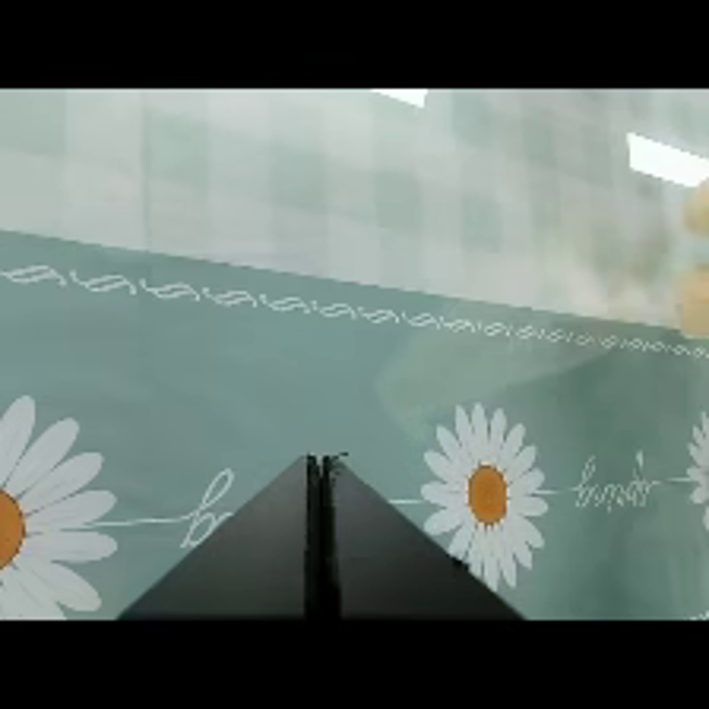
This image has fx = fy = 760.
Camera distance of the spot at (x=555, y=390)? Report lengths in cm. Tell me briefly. Around 56.7 centimeters.
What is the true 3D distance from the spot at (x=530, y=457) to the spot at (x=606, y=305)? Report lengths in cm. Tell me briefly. Somewhere around 16.6 centimeters.
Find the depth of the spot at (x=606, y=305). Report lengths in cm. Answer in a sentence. It's 62.3 centimeters away.
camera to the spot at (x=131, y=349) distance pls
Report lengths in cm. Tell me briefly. Close to 37.2 centimeters.
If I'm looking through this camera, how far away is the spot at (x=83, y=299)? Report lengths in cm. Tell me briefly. Somewhere near 36.2 centimeters.
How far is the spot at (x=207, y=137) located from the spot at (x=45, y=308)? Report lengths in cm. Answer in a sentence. They're about 13.6 centimeters apart.
